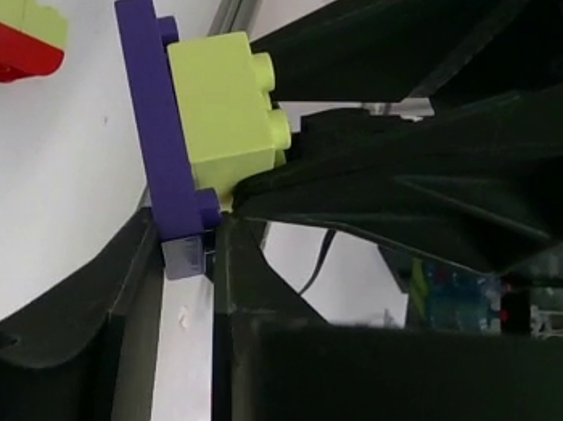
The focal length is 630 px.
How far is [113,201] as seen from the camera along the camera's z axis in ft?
1.367

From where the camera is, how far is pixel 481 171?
0.513 feet

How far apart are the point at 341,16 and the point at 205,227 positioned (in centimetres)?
6.7

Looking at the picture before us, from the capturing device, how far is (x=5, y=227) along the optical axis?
13.12 inches

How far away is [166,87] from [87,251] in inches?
10.90

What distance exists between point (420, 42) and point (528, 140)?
53 mm

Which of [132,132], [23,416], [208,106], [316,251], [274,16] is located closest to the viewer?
[23,416]

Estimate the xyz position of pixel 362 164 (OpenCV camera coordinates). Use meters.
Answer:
(0.018, -0.011, 0.146)

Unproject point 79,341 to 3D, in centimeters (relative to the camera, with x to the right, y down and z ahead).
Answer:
(-2.3, 1.5, 7.2)

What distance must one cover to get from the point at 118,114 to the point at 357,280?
0.491 meters

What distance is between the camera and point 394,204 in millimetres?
166

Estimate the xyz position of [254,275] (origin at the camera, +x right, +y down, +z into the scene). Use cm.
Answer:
(-0.5, 1.0, 10.3)

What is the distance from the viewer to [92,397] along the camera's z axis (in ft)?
0.223

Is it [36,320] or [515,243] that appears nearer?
[36,320]

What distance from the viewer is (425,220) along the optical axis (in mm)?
175

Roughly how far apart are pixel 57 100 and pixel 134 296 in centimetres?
30.5

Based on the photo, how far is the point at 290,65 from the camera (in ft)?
0.556

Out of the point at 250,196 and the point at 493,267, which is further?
the point at 493,267

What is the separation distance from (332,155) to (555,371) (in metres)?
0.114

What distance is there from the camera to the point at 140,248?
11.5cm

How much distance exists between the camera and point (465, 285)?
4411mm

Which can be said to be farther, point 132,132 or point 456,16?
point 132,132

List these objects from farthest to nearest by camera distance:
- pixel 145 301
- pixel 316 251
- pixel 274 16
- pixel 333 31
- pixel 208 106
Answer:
pixel 316 251 > pixel 274 16 > pixel 333 31 > pixel 208 106 > pixel 145 301
